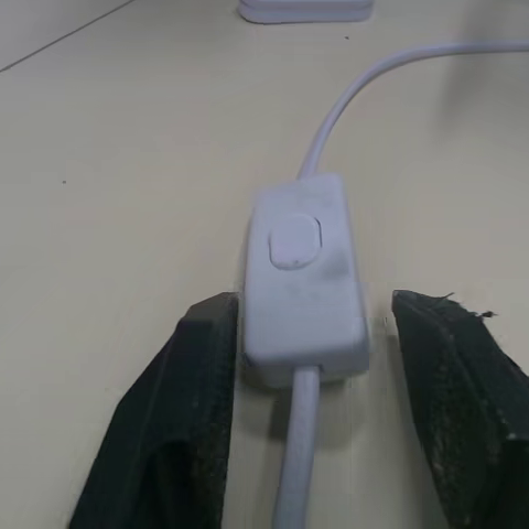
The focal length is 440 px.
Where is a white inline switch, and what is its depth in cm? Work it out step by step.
Location: (304, 303)
Endpoints: (245, 288), (356, 272)
Size in pixels = √((356 - 245)² + (288 - 272)²) = 112 px
Physical size ≈ 2.5 cm
Distance from the camera = focal length × physical size / size in pixels = 440 × 2.5 / 112 = 9.8 cm
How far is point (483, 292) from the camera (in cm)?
11.4
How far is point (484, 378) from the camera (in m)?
0.067
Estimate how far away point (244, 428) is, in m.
0.091
